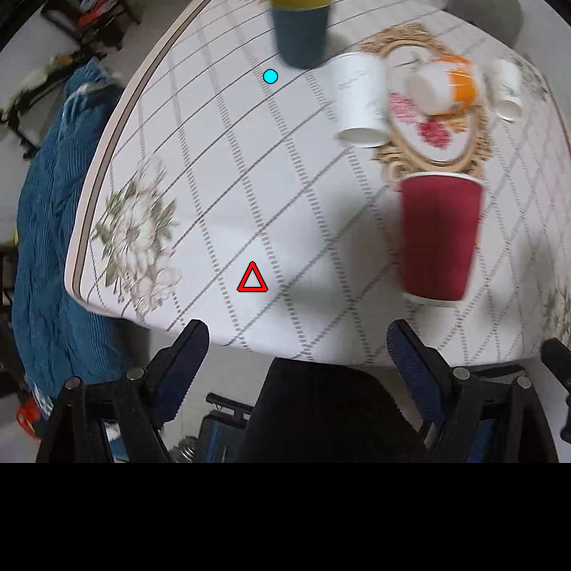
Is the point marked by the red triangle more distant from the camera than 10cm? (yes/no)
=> yes
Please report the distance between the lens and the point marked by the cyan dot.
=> I'd estimate 27.8cm.
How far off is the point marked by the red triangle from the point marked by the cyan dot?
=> They're about 24.9cm apart.
